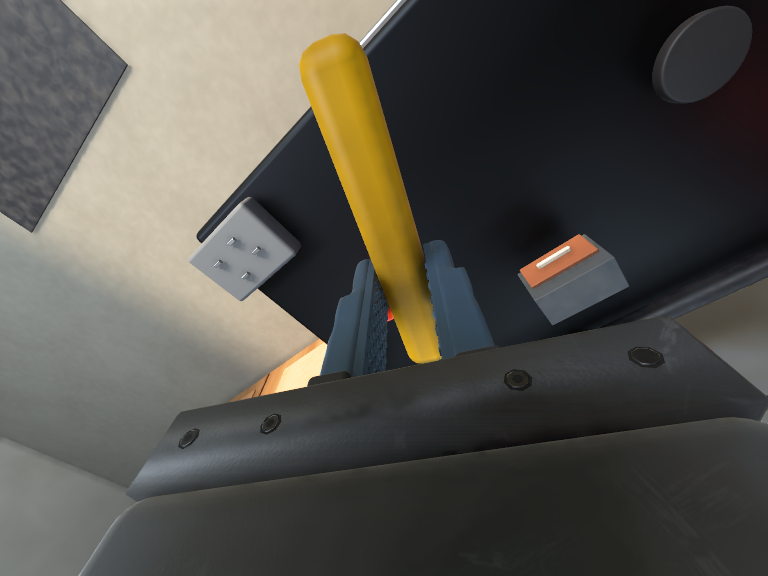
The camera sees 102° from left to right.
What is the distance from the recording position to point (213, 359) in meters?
2.099

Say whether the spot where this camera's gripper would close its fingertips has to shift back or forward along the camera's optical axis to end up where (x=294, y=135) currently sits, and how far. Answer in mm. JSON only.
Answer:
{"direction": "forward", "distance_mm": 369}

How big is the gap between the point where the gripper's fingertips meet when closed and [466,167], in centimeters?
45.5

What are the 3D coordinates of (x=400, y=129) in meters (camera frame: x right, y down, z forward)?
(0.027, -0.260, 0.511)

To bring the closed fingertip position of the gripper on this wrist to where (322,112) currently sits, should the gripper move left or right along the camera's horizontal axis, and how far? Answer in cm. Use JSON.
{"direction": "left", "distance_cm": 3.0}

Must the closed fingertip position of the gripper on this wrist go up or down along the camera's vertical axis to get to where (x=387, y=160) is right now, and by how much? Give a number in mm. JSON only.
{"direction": "up", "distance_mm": 34}

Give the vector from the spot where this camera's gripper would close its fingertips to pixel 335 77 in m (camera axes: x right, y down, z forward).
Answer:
(-0.025, -0.053, -0.059)

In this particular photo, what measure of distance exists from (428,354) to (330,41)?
0.127m

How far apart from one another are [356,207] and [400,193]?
17 millimetres

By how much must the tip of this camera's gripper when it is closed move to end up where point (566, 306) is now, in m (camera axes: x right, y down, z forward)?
(0.298, 0.041, 0.374)

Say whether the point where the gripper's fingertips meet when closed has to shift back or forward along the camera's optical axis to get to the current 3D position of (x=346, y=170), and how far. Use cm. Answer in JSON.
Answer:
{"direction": "back", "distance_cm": 4.4}

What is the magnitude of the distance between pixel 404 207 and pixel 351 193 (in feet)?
0.067

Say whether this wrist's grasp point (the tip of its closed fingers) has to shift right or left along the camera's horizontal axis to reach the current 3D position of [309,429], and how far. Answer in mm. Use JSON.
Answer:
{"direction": "left", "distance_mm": 25}

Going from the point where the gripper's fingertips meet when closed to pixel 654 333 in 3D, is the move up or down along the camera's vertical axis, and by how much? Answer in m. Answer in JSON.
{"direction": "down", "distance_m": 0.018}

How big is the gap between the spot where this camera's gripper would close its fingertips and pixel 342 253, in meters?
0.497

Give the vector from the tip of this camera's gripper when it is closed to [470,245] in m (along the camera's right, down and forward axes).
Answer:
(0.162, -0.074, 0.466)

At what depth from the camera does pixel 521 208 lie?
0.575 m

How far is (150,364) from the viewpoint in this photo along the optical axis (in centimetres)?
214.5

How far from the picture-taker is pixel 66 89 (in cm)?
126.9

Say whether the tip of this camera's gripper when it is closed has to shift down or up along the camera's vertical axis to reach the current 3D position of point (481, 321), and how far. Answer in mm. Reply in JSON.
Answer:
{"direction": "down", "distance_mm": 20}
